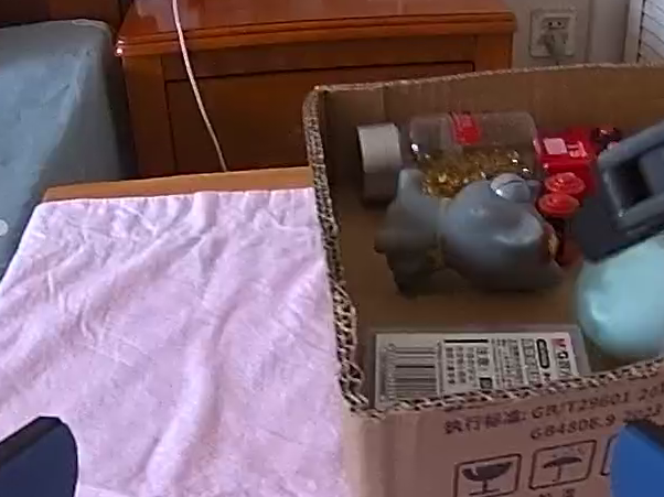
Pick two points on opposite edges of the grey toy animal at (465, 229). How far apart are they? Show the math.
True span ≈ 7.2 cm
Endpoints: (378, 232), (548, 227)
Apparent span = √((548 − 378)² + (232 − 227)²) = 170 px
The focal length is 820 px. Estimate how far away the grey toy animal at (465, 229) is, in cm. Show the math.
Depth = focal length × true span / apparent span = 820 × 7.2 / 170 = 34.7 cm
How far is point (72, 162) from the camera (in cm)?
77.6
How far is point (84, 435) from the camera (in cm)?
31.1
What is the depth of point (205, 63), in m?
0.919
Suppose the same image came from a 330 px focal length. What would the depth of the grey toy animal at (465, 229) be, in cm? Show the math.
Depth = focal length × true span / apparent span = 330 × 7.2 / 170 = 14.0 cm
